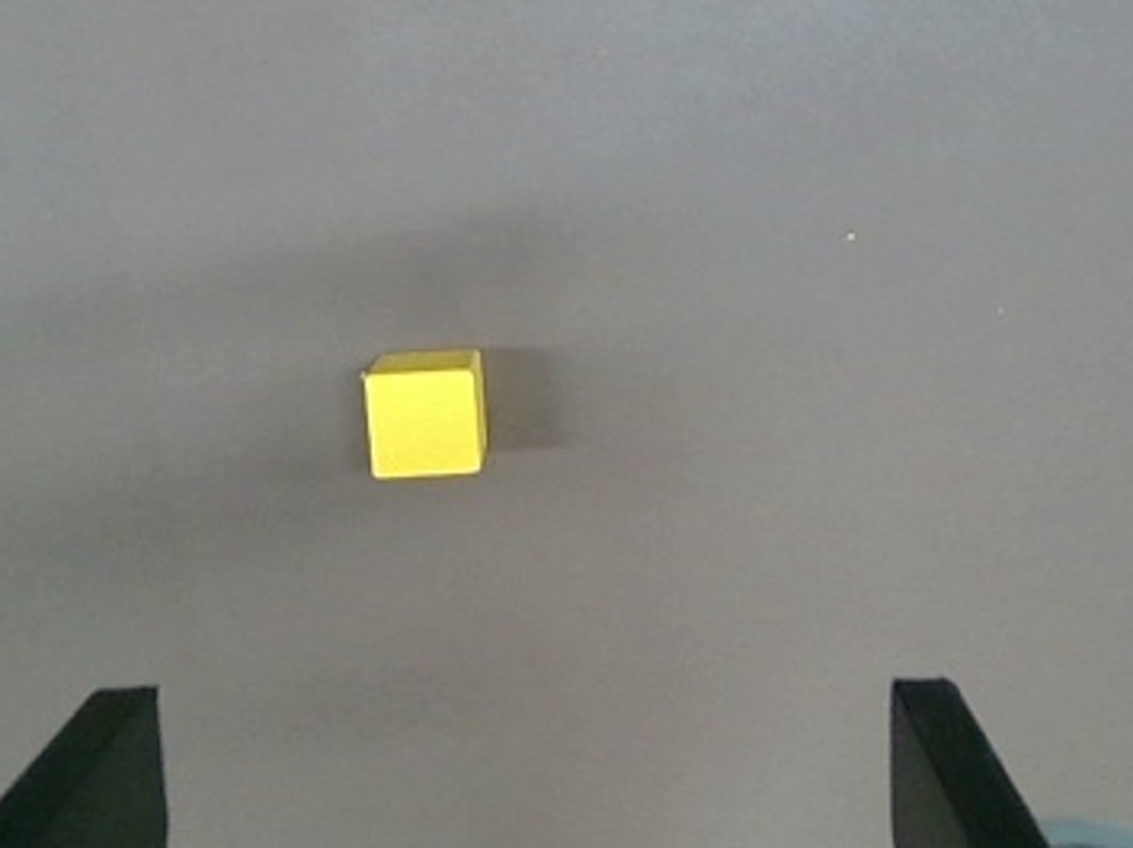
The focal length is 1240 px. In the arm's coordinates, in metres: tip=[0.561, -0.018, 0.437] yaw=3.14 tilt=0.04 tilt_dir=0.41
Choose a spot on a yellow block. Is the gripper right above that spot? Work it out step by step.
Yellow block: at (427, 401)
Where the gripper would land: (615, 257)
Offset right in the picture: about -0.085 m
Offset up in the picture: about -0.060 m
Picture right, in the arm's axes = (cos(yaw), sin(yaw)) = (cos(3.14), sin(3.14)) = (-1.000, 0.002)
Picture up, in the arm's axes = (-sin(yaw), cos(yaw)) = (-0.002, -1.000)
Move = offset right * picture right + offset up * picture up = -0.085 * (-1.000, 0.002) + (-0.060) * (-0.002, -1.000) = (0.085, 0.060) m
New position = tip + move = (0.561, -0.018) + (0.085, 0.060) = (0.646, 0.042) m
Length of the move = sqrt(0.085^2 + 0.060^2) = 0.104 m
Lined up (within 0.02 m)? 0.104 >= 0.02, so no
